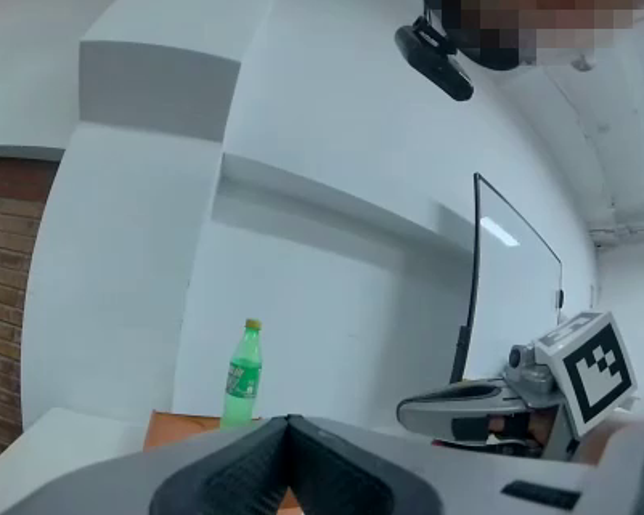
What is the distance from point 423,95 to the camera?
3.490ft

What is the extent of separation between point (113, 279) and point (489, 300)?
3.756 feet

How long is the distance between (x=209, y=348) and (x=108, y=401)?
0.327 metres

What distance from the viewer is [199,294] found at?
2.165 feet

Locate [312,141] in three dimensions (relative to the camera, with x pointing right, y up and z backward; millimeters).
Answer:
(-22, 354, -727)

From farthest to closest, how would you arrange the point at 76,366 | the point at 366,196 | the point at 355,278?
the point at 355,278 > the point at 366,196 > the point at 76,366

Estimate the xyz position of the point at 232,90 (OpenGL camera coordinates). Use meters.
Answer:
(-0.192, 0.399, -0.501)

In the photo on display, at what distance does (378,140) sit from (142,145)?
74.0cm

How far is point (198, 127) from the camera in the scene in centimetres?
53.3

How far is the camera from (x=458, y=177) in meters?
1.064

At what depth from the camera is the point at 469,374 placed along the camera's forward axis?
0.717 m

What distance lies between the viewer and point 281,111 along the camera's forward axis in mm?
697

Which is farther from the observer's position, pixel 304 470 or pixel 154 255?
pixel 154 255

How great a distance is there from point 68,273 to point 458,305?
5.001ft

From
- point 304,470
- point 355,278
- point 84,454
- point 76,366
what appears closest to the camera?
point 304,470

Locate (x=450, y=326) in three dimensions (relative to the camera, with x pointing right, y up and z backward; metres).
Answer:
(0.654, -0.324, -1.141)

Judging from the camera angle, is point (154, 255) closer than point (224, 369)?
Yes

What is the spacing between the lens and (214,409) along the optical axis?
2.029ft

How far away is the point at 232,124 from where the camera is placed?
1.962 ft

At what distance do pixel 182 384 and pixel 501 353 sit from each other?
1197mm

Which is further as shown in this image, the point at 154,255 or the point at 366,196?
the point at 366,196

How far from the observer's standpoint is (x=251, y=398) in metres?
0.374

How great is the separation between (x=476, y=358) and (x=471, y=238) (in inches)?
21.01
